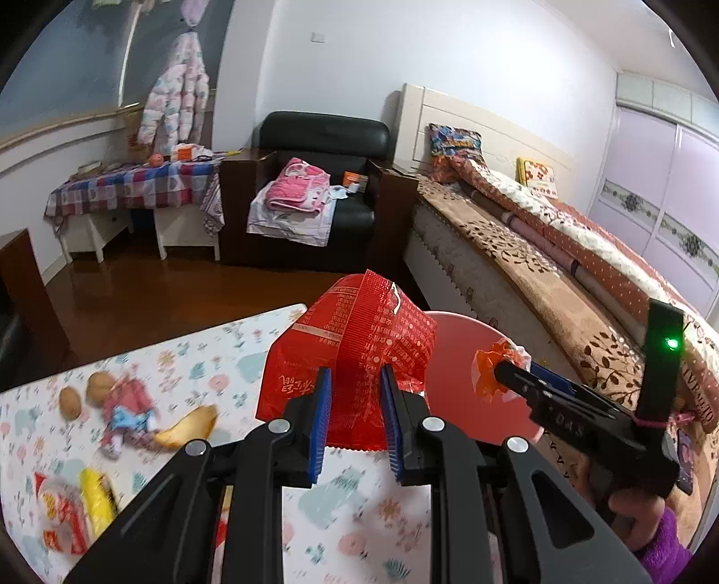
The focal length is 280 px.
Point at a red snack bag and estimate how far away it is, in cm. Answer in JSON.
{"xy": [363, 325], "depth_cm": 12.5}
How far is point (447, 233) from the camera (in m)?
0.99
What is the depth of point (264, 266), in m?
1.34
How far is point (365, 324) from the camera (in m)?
0.12
